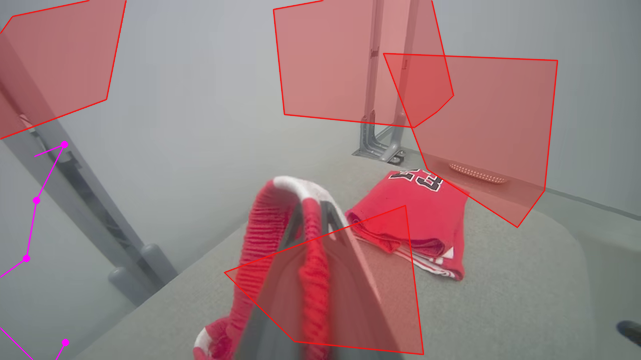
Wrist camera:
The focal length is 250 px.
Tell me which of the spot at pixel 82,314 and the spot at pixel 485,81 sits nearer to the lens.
the spot at pixel 82,314

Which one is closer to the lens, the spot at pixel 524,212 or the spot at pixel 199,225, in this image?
the spot at pixel 524,212

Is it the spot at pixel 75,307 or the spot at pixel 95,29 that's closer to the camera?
the spot at pixel 95,29

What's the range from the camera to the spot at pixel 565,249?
367 millimeters

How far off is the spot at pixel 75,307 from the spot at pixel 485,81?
1291 millimeters

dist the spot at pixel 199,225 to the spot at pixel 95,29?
472 millimeters

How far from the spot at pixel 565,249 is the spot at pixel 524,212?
83 millimeters

